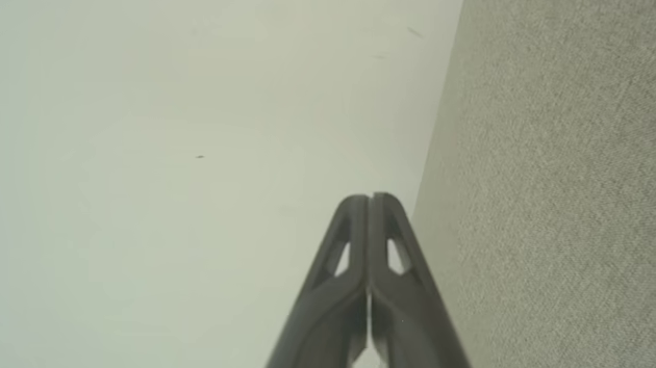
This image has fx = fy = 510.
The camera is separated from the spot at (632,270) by 17.3 centimeters.
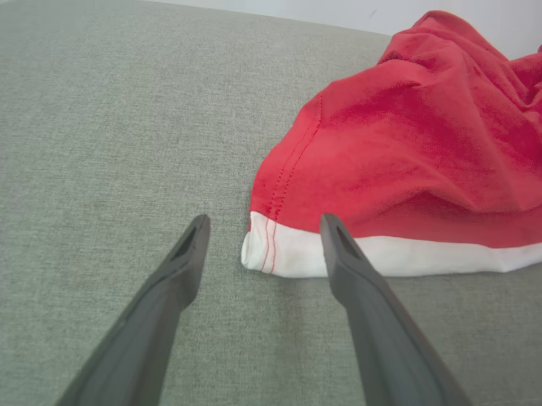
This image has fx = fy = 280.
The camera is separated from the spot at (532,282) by 15.3 centimeters.
